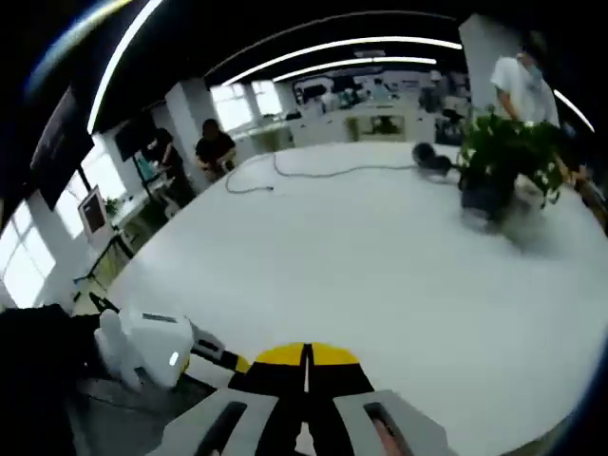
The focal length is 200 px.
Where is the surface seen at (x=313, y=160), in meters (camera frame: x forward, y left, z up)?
(0.865, -0.036, 0.391)

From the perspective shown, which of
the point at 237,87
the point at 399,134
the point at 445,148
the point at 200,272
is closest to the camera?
the point at 200,272

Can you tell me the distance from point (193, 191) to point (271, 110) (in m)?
3.749

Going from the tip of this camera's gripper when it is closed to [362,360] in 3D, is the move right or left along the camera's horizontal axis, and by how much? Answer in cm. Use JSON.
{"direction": "right", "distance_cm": 6.3}

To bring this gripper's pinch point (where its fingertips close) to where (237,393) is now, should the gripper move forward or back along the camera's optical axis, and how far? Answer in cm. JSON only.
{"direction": "back", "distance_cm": 7.5}

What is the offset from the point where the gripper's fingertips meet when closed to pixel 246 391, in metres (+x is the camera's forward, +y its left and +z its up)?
(-0.073, 0.032, 0.004)

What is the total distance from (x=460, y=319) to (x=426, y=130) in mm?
2472

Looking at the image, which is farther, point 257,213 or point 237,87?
point 237,87

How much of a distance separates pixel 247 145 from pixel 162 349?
323.4 cm

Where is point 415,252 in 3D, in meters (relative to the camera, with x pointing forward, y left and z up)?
(0.332, -0.204, -0.013)

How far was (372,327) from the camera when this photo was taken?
254mm

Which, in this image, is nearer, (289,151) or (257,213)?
(257,213)

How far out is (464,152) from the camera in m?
0.385

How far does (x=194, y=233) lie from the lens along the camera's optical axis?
0.594m

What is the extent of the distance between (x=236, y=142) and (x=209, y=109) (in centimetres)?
138.2

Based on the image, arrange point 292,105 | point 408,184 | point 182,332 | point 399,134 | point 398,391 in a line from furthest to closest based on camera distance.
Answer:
point 292,105 > point 399,134 > point 408,184 > point 398,391 > point 182,332

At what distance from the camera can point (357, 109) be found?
6.787 ft

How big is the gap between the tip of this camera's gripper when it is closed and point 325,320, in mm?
164

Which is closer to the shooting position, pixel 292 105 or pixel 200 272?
pixel 200 272

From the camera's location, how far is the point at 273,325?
11.50 inches

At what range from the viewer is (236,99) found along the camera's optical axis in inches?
142.63

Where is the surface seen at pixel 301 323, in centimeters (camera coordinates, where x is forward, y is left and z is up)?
(28.5, 0.5, -11.7)

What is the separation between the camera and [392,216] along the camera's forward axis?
1.394 feet

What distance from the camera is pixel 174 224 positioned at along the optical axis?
2.339ft

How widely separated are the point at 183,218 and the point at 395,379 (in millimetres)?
870

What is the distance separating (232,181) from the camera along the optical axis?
35.82 inches

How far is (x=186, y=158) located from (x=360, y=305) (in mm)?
4337
